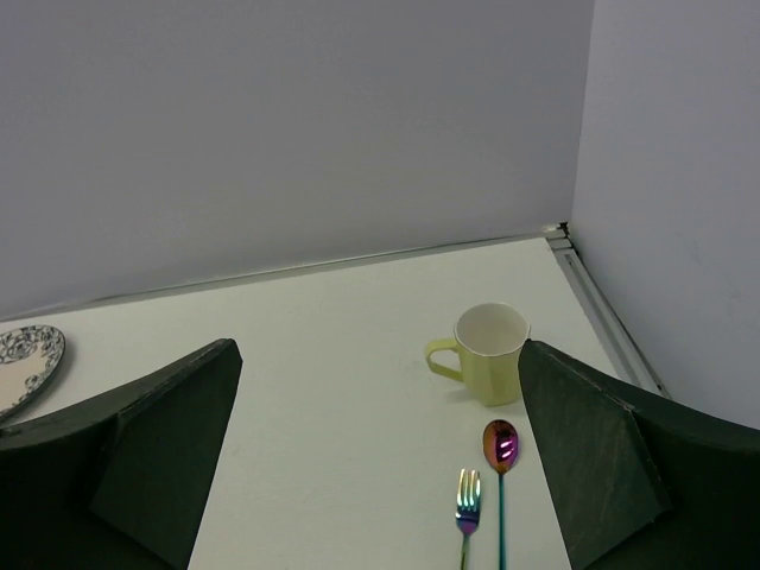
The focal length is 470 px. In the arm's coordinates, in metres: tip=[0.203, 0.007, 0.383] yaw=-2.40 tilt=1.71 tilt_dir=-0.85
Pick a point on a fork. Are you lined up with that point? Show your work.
Fork: at (467, 505)
Where the gripper would land if it went straight down: below the picture
Gap right in the picture ~ 0.025 m
Gap up in the picture ~ 0.113 m
Picture right, in the arm's axes = (cos(yaw), sin(yaw)) = (cos(-2.40), sin(-2.40)) = (-0.737, -0.675)
Picture up, in the arm's axes = (-sin(yaw), cos(yaw)) = (0.675, -0.737)
Move = gap right * picture right + gap up * picture up = 0.025 * (-0.737, -0.675) + 0.113 * (0.675, -0.737) = (0.058, -0.100) m
Target = tip + move = (0.203, 0.007) + (0.058, -0.100) = (0.261, -0.093) m
Distance to move = sqrt(0.058**2 + (-0.100)**2) = 0.116 m
Lined up (within 0.02 m)? 0.116 >= 0.02, so no
